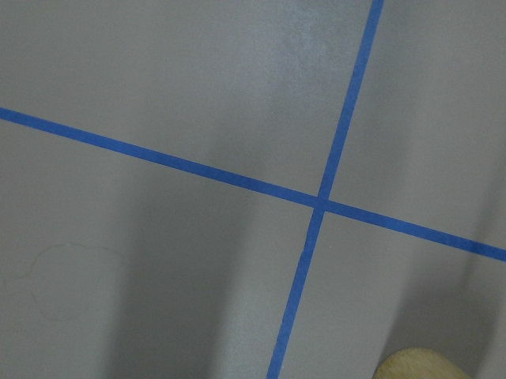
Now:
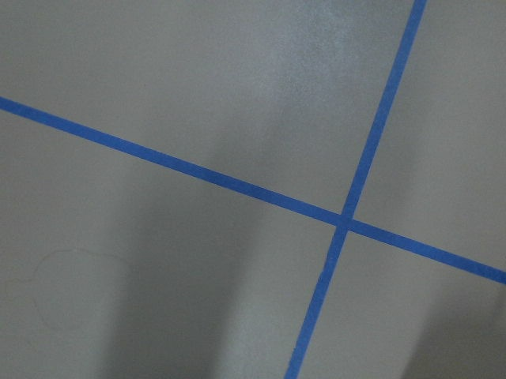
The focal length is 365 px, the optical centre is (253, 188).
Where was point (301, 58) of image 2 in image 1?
[271, 51]
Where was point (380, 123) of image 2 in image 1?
[349, 108]
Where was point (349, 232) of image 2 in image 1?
[325, 212]
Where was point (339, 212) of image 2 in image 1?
[316, 194]
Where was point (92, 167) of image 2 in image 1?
[80, 166]
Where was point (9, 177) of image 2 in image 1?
[2, 180]
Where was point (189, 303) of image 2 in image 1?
[179, 289]
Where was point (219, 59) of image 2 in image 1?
[194, 57]
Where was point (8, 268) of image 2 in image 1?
[6, 266]
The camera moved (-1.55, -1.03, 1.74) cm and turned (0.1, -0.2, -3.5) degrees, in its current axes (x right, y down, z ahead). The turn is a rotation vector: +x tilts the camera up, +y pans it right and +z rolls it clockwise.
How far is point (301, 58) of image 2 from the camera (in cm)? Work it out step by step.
Same point in image 1: (271, 51)
Lens distortion: small
With the camera's turn undone = (271, 51) rotated by (-0.1, 0.2, 3.5) degrees = (281, 53)
Parallax in x = 281 − 301 = -20 px
Pixels from centre = 281 − 253 = 28 px
Depth = (focal length × move right − pixels from centre × move ahead) ÷ parallax = (365 × (-1.55) − 28 × 1.74) ÷ (-20) = (-565.75 − 48.72) ÷ (-20) = -614.47 ÷ (-20) = 30.7 cm
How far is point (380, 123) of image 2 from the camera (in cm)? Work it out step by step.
Same point in image 1: (349, 108)
Lens distortion: small
With the camera's turn undone = (349, 108) rotated by (-0.1, 0.2, 3.5) degrees = (355, 115)
Parallax in x = 355 − 380 = -25 px
Pixels from centre = 355 − 253 = 102 px
Depth = (focal length × move right − pixels from centre × move ahead) ÷ parallax = (365 × (-1.55) − 102 × 1.74) ÷ (-25) = (-565.75 − 177.48) ÷ (-25) = -743.23 ÷ (-25) = 29.7 cm
